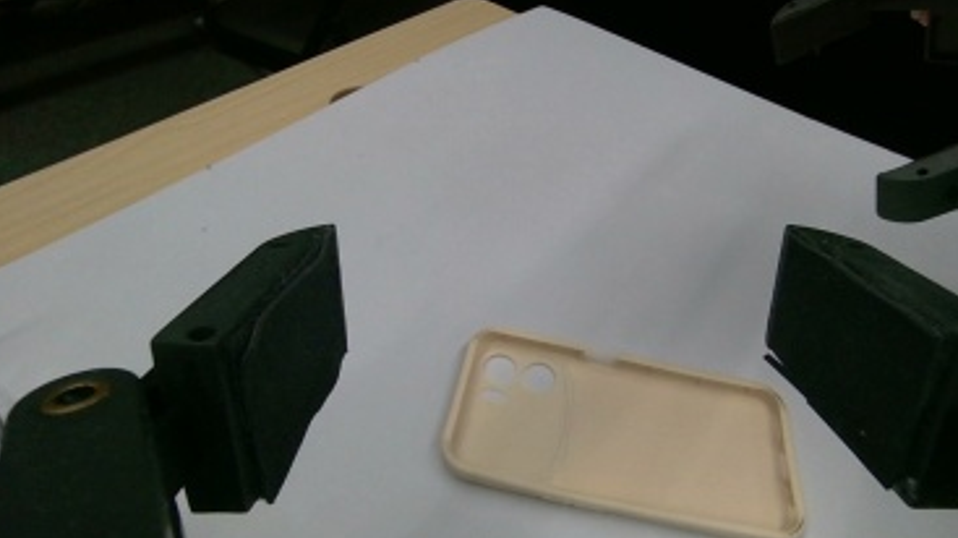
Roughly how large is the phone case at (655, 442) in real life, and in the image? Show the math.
Actual size ≈ 17.0 cm
Endpoints: (455, 399), (794, 472)
Apparent size = sqrt((794 - 455)^2 + (472 - 399)^2) = 347 px
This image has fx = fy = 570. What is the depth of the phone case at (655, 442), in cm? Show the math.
Distance from the camera = focal length * actual size / apparent size = 570 * 17.0 / 347 = 27.9 cm
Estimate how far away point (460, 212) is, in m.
0.38
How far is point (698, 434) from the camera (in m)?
0.29
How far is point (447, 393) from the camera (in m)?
0.29
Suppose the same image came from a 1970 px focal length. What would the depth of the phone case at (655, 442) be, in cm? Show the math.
Distance from the camera = focal length * actual size / apparent size = 1970 * 17.0 / 347 = 96.5 cm
